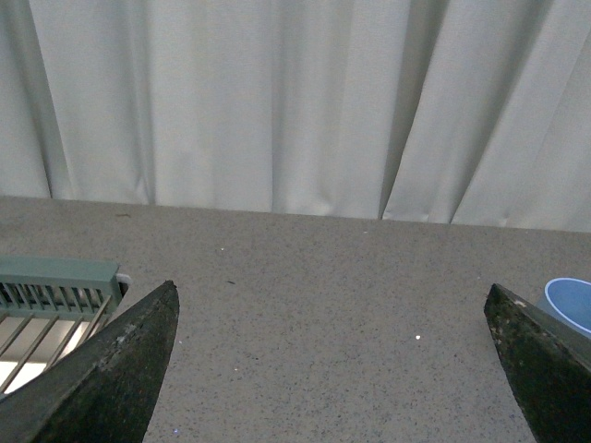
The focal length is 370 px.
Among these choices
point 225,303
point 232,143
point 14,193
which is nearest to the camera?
point 225,303

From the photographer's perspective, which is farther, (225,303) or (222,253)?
(222,253)

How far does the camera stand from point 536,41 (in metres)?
0.482

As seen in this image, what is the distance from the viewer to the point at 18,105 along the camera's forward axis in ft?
1.838

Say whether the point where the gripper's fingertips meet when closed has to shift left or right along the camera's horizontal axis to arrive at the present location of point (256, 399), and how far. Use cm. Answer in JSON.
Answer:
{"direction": "left", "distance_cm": 4.8}

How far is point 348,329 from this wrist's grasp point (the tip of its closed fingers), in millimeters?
364

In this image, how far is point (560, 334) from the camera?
0.252ft

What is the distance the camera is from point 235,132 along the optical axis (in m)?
0.579

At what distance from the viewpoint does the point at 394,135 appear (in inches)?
23.07

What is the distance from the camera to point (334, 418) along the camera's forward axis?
1.161 ft

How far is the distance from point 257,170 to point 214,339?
0.975ft

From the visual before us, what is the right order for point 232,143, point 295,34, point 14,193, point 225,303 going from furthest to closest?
point 14,193 → point 232,143 → point 295,34 → point 225,303

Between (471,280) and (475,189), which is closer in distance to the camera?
(471,280)

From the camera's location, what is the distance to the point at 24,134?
1.918ft

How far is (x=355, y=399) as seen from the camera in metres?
0.372

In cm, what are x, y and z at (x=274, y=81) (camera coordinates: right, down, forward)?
(-3.0, -21.6, 54.5)

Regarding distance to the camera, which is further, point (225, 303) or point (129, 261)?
point (129, 261)

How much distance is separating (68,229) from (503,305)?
64.5 centimetres

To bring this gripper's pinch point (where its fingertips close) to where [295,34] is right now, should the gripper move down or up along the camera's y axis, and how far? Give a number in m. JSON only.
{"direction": "up", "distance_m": 0.289}

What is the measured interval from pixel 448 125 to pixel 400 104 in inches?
3.17

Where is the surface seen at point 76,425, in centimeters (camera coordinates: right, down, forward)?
(-3.7, 3.3, 6.1)

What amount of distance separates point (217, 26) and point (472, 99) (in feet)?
1.255

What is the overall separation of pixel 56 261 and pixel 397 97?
53.5 cm

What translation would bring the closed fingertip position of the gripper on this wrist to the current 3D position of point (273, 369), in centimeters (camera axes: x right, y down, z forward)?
(-3.2, 13.1, 29.2)

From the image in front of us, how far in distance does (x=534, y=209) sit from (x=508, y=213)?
46 millimetres

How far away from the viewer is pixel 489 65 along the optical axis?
1.712ft

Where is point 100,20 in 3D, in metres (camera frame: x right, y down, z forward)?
(-0.267, -0.283, 0.499)
